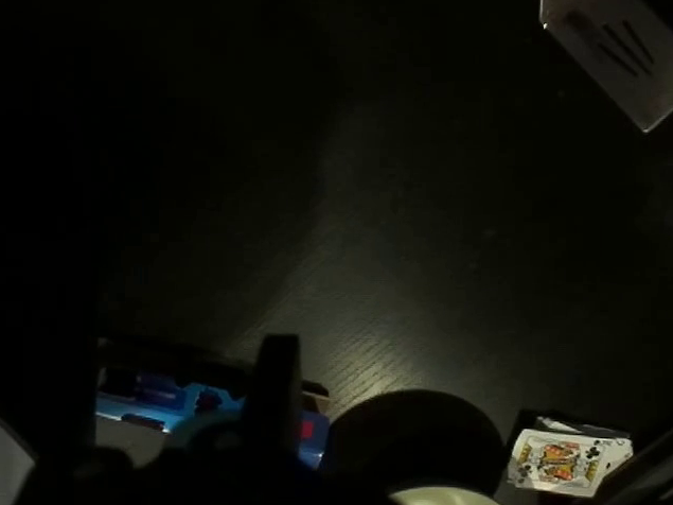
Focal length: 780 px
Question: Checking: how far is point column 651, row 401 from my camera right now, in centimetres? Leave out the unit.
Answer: 64.0

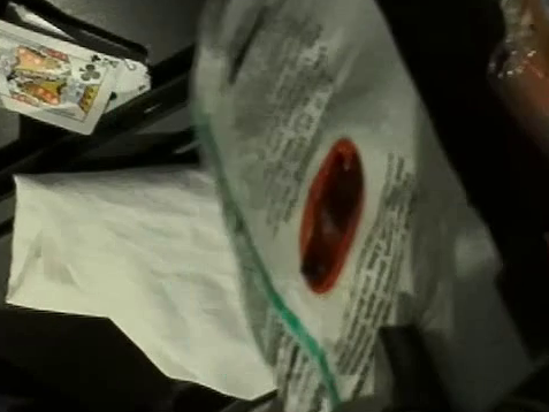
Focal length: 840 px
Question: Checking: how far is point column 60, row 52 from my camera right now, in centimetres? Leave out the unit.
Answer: 51.0

